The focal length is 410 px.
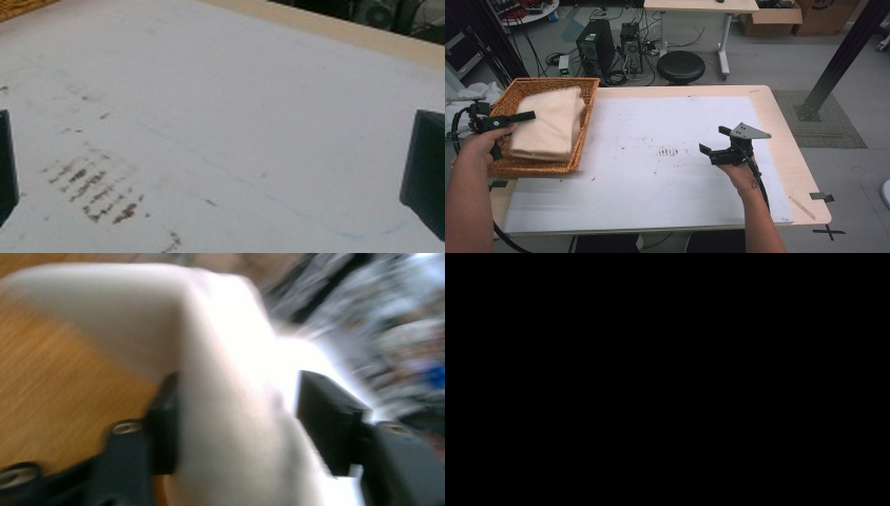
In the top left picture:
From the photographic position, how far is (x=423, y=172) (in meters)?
0.093

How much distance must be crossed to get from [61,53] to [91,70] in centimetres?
5.0

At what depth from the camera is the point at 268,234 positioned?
0.217 m

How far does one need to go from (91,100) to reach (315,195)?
0.177 meters

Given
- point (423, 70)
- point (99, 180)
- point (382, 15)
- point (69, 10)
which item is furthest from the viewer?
point (382, 15)

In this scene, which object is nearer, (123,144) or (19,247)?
(19,247)

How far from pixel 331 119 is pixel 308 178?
6.0 cm

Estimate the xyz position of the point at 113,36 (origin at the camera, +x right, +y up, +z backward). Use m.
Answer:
(-0.109, 0.090, -0.398)

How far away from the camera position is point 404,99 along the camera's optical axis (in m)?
0.315

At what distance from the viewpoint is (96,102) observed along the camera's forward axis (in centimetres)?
30.7

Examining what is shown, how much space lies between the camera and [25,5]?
0.440 meters

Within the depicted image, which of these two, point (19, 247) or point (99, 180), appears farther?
point (99, 180)

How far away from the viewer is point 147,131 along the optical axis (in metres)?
0.280

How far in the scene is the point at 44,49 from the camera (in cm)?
37.7

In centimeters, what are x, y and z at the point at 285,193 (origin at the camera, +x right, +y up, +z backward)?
(3.4, -3.7, -23.9)

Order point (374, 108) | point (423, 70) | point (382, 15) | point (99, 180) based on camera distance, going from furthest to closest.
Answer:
point (382, 15)
point (423, 70)
point (374, 108)
point (99, 180)

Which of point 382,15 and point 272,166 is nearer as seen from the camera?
point 272,166

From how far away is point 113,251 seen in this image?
0.204m

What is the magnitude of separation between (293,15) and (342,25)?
0.055 metres

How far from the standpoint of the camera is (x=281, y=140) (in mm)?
275

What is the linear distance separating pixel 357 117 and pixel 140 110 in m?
0.152

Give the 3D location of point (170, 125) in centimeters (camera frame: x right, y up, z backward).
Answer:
(-3.7, 0.1, -28.5)

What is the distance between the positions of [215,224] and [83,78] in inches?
7.30
